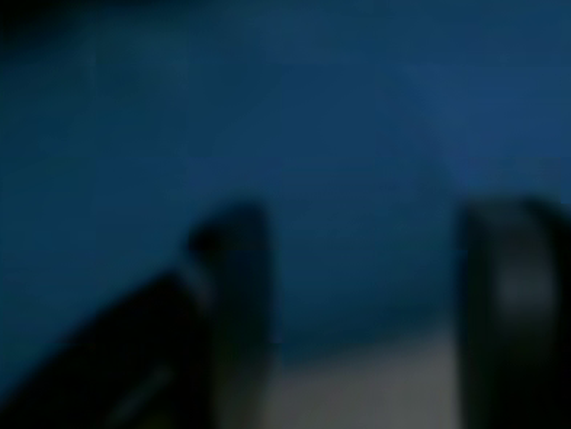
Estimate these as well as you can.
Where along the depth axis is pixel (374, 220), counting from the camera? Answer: That's 14.3cm.
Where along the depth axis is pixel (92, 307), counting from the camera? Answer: That's 16.3cm.
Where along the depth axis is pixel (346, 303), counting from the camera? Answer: That's 14.5cm.
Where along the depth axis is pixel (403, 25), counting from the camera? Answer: That's 14.2cm.
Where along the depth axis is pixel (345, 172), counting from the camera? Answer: That's 14.5cm.
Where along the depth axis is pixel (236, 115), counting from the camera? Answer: That's 15.2cm.
